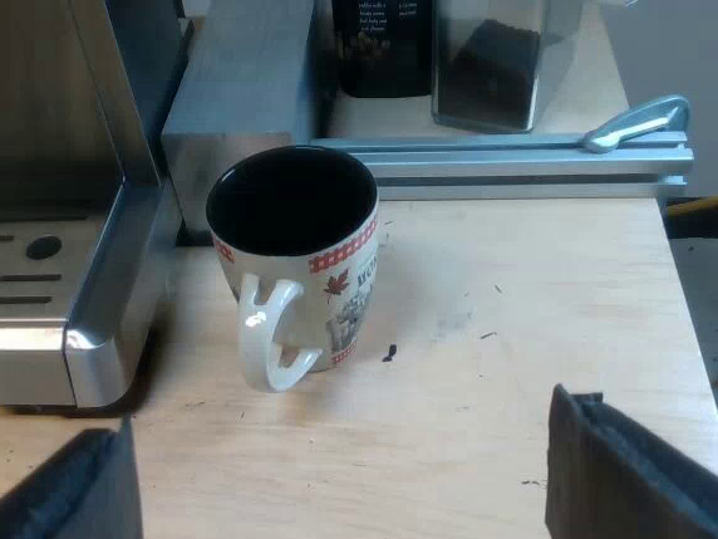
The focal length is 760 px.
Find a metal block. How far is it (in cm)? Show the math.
Location: (235, 88)
Edge pixels: (166, 120), (313, 123)
Size in pixels = √((313 − 166)² + (123 − 120)²) = 147 px
True size ≈ 9.7 cm
Distance = focal length × true size ÷ size in pixels = 760 × 9.7 ÷ 147 = 50.1 cm
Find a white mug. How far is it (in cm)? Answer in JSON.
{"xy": [295, 264], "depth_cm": 33.9}
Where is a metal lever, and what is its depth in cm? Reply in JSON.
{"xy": [637, 122], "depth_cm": 48.2}
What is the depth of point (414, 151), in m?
0.508
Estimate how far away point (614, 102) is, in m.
0.568
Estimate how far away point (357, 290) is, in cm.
37.4
